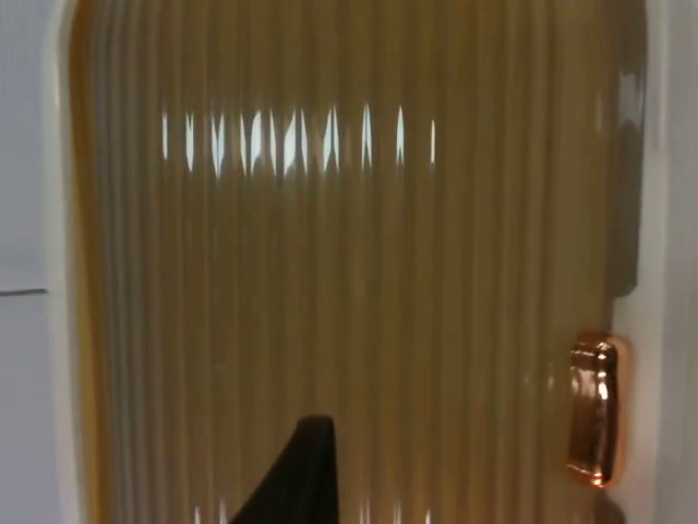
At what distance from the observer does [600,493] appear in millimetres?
197

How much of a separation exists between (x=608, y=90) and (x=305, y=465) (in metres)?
0.142

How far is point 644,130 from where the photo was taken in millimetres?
186

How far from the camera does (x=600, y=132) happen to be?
0.615 feet

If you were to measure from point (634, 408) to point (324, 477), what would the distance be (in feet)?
0.425

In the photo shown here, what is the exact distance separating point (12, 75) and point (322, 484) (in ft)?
1.466

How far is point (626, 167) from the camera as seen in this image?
0.189 metres

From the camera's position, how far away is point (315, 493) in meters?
0.089

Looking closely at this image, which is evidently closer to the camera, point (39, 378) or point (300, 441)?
point (300, 441)

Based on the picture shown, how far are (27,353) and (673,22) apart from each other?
0.442 m

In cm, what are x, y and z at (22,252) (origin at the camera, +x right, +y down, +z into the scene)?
(-22.6, -1.5, 46.2)

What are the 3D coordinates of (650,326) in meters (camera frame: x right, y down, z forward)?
(0.084, 0.015, 0.191)

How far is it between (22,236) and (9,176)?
41 mm

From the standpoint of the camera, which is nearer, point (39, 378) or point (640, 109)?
point (640, 109)

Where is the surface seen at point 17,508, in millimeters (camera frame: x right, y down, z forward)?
(-236, 165, 474)

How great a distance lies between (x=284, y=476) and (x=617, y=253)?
134mm

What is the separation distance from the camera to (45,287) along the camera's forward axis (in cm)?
47.4

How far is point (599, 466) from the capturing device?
0.192 m

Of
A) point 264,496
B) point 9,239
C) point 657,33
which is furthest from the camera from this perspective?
point 9,239

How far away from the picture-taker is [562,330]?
0.627ft

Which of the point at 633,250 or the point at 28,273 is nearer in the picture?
the point at 633,250

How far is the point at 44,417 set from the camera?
0.480 m

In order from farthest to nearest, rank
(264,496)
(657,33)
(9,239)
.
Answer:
(9,239)
(657,33)
(264,496)
